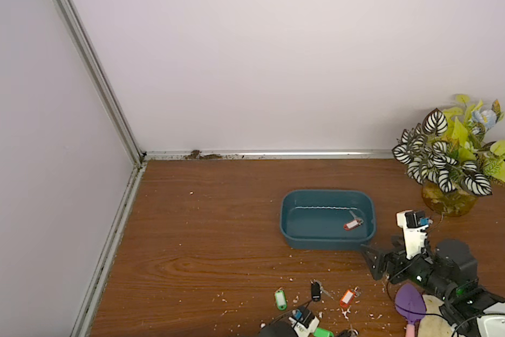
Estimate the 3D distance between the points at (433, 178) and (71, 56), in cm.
94.2
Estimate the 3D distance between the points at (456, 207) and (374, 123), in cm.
33.8
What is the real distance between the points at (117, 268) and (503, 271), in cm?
98.9
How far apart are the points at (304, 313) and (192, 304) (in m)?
0.33
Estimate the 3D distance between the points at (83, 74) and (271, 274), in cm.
69.7
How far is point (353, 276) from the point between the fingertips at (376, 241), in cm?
16.7
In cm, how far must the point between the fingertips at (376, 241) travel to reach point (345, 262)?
17.3
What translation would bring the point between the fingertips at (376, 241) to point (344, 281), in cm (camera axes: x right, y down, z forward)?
-5.6, 11.6, 11.6
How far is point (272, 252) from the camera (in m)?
1.02
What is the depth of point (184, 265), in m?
1.00
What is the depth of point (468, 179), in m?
0.88
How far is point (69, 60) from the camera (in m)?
0.96
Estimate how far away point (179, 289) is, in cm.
96.2
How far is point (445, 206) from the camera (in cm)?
108.0
